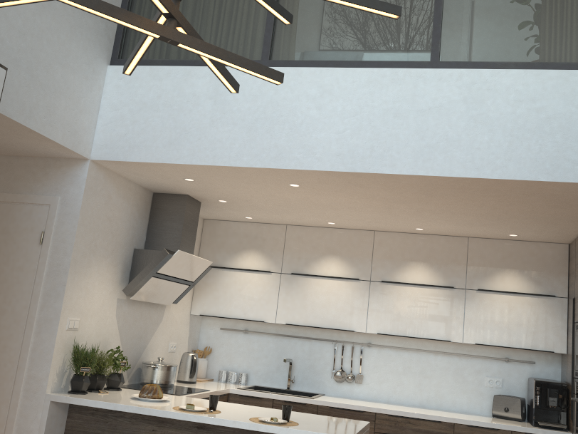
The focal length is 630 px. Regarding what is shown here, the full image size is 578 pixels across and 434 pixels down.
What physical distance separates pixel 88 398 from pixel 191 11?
8.89 ft

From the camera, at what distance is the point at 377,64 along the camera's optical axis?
13.3 ft

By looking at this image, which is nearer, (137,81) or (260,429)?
(260,429)

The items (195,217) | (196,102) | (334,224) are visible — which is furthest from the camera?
(334,224)

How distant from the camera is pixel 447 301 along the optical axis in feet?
18.5

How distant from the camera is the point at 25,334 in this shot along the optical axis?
4.24 meters

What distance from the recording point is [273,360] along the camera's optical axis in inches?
246

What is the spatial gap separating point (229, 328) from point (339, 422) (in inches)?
94.8

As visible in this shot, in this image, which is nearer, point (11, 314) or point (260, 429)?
point (260, 429)

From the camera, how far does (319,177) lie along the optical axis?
4159mm

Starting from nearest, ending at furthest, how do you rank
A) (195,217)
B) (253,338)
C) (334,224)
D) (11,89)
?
(11,89) < (195,217) < (334,224) < (253,338)

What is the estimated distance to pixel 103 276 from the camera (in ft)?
15.4

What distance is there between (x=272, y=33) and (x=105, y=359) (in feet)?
8.41

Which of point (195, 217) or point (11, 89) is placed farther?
point (195, 217)

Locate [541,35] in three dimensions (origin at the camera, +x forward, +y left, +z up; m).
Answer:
(3.84, -1.57, 1.13)

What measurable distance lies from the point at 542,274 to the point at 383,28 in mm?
2734

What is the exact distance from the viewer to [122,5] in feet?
15.2

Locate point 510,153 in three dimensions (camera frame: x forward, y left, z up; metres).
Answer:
(3.70, -1.32, 0.38)

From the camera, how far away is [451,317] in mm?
5591

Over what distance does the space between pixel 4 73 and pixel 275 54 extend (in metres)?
1.80

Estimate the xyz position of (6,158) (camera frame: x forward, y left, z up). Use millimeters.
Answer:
(4578, 2006, 418)

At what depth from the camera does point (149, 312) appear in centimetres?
540

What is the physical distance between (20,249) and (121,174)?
0.87 metres
